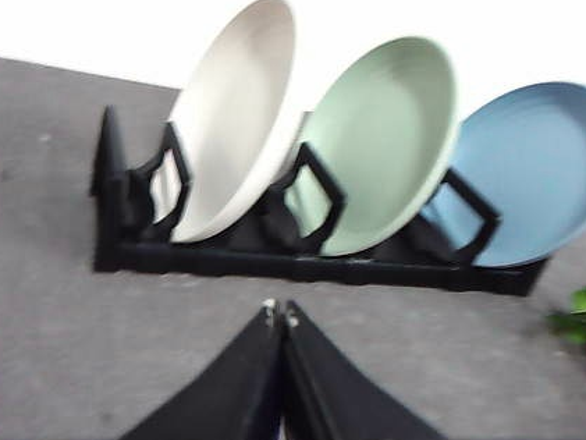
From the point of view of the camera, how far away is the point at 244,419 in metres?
0.085

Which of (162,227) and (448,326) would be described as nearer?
(162,227)

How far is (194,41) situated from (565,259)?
501 mm

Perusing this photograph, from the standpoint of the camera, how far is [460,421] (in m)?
0.429

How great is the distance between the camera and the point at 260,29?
1.616 ft

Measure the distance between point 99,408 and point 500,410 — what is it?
0.891ft

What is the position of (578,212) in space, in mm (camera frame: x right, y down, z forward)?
(237, -7, 533)

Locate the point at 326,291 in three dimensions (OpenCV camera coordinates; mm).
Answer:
(27, 58, 512)

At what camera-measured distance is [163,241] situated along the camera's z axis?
46.9 centimetres

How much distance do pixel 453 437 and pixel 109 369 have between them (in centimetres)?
22.0

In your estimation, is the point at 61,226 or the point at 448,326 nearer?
the point at 61,226

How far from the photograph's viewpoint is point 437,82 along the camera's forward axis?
0.494 meters

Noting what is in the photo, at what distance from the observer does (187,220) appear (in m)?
0.472

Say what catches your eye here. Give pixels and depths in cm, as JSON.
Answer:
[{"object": "rack", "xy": [244, 261], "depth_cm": 49.1}, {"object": "green plate", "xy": [380, 145], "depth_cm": 54.6}, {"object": "blue plate", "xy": [549, 170], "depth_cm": 58.5}]

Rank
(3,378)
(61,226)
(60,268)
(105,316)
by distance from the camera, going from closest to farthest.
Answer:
(3,378) → (105,316) → (60,268) → (61,226)

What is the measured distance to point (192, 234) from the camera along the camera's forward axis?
45.3cm

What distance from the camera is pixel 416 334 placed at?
0.499 m

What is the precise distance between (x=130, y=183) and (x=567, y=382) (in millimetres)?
379
